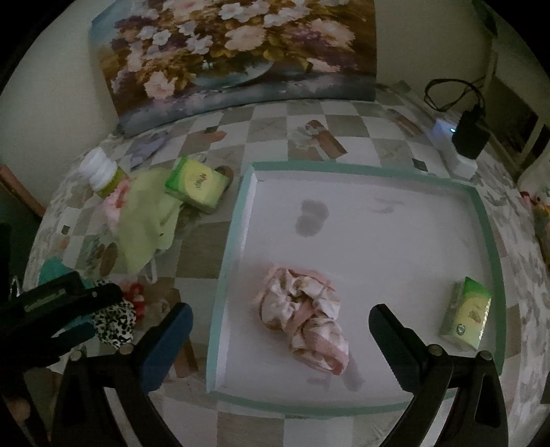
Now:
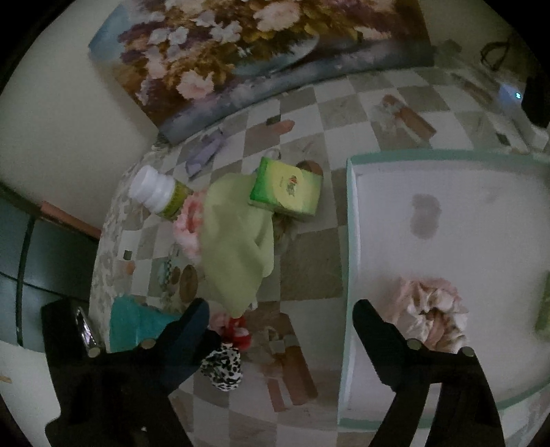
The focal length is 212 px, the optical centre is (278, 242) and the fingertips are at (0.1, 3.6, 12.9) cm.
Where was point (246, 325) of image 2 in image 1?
[144, 293]
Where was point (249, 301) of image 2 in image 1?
[145, 265]
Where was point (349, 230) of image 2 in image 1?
[232, 221]
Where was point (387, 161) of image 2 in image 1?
[285, 169]
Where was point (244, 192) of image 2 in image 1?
[164, 182]
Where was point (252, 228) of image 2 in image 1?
[160, 210]
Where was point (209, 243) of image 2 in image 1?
[126, 217]
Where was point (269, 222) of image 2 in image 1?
[176, 209]
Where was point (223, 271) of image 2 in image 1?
[130, 239]
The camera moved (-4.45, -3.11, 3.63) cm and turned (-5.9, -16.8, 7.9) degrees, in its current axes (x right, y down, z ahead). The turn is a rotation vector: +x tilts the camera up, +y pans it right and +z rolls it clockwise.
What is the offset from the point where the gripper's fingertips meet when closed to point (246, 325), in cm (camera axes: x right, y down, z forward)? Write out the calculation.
In image 1: (144, 293)
Lens distortion: too large to triangulate
Estimated depth ≈ 21.1 cm
Right of the camera ≈ -3.4 cm
Down from the camera ≈ 8.8 cm
Offset = (right, down, depth) − fingertips = (-3.4, 8.8, 21.1) − (0.1, 3.6, 12.9) = (-3.5, 5.2, 8.2) cm
If I closed now, would that point be between the fingertips? no
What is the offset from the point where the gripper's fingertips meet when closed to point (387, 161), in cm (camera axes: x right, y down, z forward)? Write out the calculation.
In image 1: (285, 169)
Lens distortion: too large to triangulate
Estimated depth ≈ 17.2 cm
Right of the camera ≈ 10.4 cm
Down from the camera ≈ -7.7 cm
Offset = (right, down, depth) − fingertips = (10.4, -7.7, 17.2) − (0.1, 3.6, 12.9) = (10.3, -11.3, 4.3) cm
If I closed now, would that point be between the fingertips? no
